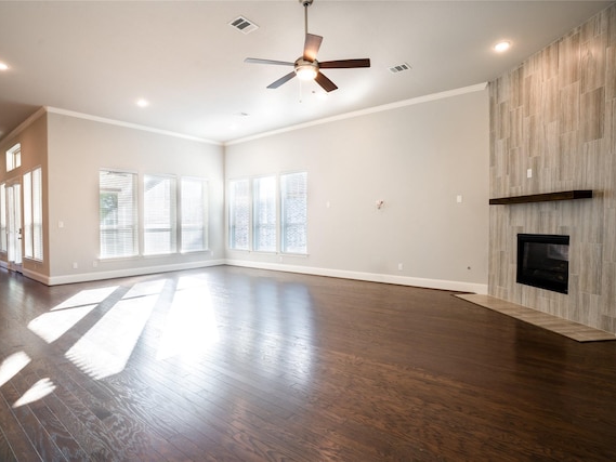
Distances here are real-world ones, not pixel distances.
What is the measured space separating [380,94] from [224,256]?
19.8 feet

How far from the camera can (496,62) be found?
467cm

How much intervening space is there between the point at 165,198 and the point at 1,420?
6.64 m

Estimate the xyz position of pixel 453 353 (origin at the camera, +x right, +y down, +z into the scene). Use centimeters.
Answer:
(132, 112, 304)

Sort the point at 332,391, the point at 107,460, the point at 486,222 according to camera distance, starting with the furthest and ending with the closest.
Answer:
the point at 486,222 → the point at 332,391 → the point at 107,460

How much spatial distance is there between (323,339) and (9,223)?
9.69 metres

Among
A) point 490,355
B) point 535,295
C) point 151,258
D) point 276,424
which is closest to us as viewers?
point 276,424

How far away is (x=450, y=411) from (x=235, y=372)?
156 cm

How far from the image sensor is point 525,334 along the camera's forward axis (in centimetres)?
354

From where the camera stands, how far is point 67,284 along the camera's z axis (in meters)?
6.38

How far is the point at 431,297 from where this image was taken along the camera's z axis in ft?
17.2

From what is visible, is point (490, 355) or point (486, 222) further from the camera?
point (486, 222)

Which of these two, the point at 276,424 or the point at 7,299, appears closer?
the point at 276,424

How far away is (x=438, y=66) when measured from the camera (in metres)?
4.77

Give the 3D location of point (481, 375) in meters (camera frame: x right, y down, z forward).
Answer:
(1.34, 1.12, 2.58)

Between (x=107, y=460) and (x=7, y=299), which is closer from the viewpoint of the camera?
(x=107, y=460)

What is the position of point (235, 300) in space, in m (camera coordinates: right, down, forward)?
(-1.12, 1.06, 5.03)

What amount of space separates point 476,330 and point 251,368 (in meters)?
2.51

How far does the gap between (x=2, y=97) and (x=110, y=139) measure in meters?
1.79

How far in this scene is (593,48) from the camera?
3.72 metres

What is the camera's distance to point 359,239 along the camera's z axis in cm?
680

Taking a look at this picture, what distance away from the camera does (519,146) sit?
15.7 ft

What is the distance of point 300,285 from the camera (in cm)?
630
